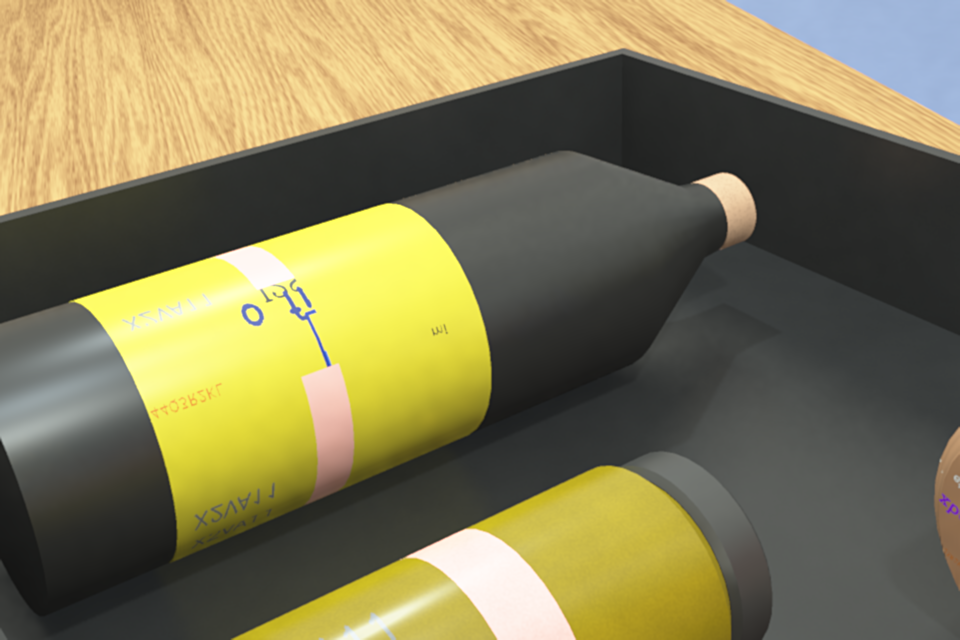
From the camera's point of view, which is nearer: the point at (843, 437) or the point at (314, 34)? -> Pretty sure it's the point at (843, 437).
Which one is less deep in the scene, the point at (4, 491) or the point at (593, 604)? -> That would be the point at (593, 604).
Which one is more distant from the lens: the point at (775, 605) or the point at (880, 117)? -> I think the point at (880, 117).
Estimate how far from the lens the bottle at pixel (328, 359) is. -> Roughly 40.9 cm from the viewpoint.
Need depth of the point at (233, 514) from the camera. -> Approximately 40.6 cm.
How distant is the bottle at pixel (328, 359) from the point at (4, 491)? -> About 10.2 cm.
